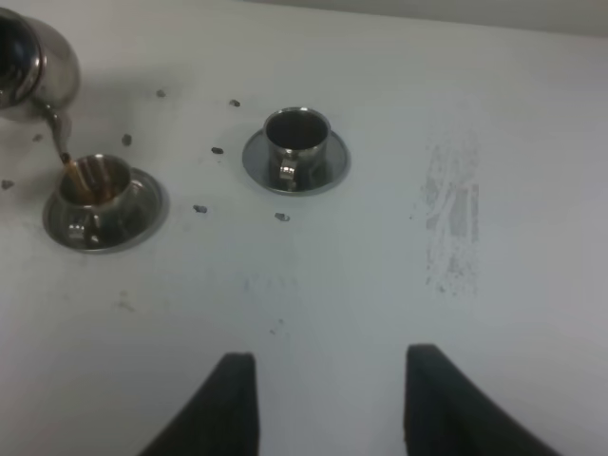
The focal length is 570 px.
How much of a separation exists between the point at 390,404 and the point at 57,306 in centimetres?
24.9

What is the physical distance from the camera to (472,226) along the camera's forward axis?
47.6cm

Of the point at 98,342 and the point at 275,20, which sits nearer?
the point at 98,342

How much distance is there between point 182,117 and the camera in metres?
0.564

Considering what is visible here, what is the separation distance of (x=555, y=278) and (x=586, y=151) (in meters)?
0.160

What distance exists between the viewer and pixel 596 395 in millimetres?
381

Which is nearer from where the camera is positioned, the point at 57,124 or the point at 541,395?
the point at 541,395

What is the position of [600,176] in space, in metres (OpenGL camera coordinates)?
(0.266, 0.050, -0.514)

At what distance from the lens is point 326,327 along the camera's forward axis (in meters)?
0.413

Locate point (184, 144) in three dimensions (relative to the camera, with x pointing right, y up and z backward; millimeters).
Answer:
(-110, 82, -538)

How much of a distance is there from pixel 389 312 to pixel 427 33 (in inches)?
15.22

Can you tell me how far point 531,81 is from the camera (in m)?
0.606

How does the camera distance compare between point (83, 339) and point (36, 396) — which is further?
point (83, 339)

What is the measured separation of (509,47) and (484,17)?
6.1cm

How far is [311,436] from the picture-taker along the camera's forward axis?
36.2 centimetres

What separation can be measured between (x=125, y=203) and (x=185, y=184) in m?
0.065

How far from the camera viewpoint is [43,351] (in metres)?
0.399

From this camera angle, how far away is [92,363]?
39.4cm

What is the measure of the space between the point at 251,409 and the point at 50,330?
1.140ft

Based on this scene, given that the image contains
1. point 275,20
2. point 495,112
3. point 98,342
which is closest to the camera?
point 98,342

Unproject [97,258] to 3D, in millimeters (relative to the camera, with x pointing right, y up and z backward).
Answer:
(-160, -21, -451)

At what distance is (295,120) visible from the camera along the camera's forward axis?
50.5 centimetres

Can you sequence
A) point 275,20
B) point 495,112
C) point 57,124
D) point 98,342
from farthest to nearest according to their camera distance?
point 275,20 → point 495,112 → point 57,124 → point 98,342
